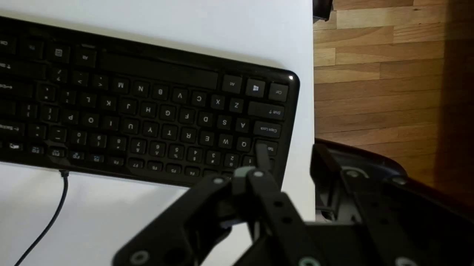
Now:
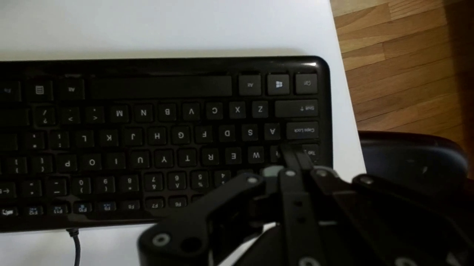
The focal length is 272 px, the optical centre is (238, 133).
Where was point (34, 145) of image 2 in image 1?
[45, 97]
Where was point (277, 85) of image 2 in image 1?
[254, 88]
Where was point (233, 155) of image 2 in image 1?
[207, 138]
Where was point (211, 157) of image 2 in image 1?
[188, 136]
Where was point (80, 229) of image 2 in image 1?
[70, 172]
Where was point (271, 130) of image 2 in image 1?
[242, 124]
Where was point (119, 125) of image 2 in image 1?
[119, 94]
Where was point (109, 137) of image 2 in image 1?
[108, 102]
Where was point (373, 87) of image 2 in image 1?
[362, 102]
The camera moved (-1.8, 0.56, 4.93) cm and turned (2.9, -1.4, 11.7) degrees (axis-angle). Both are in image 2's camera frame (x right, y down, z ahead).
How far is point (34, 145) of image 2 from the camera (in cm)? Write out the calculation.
In image 1: (45, 97)
Lens distortion: small
Without the rotation = (45, 97) rotated by (-2.9, 1.4, -11.7) degrees = (53, 150)
Parallax in x = 53 − 34 = 19 px
Pixels from centre = 53 − 238 = -185 px
Depth = (focal length × move right − pixels from centre × move ahead) ÷ parallax = (272 × (-1.8) − (-185) × 4.93) ÷ 19 = (-489.6 − (-912.05)) ÷ 19 = 422.45 ÷ 19 = 22.2 cm
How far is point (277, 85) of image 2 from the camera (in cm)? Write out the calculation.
In image 1: (254, 88)
Lens distortion: small
Without the rotation = (254, 88) rotated by (-2.9, 1.4, -11.7) degrees = (252, 99)
Parallax in x = 252 − 277 = -25 px
Pixels from centre = 252 − 238 = 14 px
Depth = (focal length × move right − pixels from centre × move ahead) ÷ parallax = (272 × (-1.8) − 14 × 4.93) ÷ (-25) = (-489.6 − 69.02) ÷ (-25) = -558.62 ÷ (-25) = 22.3 cm
